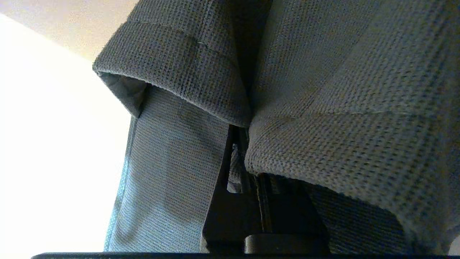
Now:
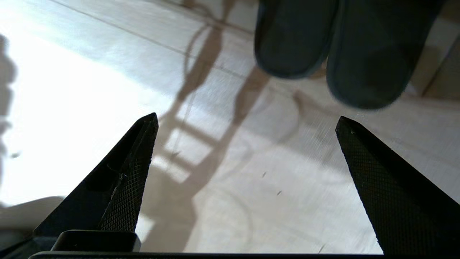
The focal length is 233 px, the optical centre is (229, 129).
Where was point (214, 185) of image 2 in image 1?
out of view
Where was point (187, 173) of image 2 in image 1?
out of view
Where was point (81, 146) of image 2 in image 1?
out of view
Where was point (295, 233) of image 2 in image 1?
out of view
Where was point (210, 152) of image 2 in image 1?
out of view
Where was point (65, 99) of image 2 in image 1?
out of view
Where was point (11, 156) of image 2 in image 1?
out of view
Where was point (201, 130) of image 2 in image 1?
out of view
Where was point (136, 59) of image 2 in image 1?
[69, 192]
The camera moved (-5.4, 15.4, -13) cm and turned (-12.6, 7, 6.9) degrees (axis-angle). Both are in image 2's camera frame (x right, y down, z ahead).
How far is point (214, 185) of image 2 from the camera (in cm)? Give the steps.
In image 1: out of view, so can't triangulate
Estimated depth ≈ 39.5 cm
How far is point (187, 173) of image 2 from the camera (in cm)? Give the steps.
In image 1: out of view, so can't triangulate
Estimated depth ≈ 40.2 cm
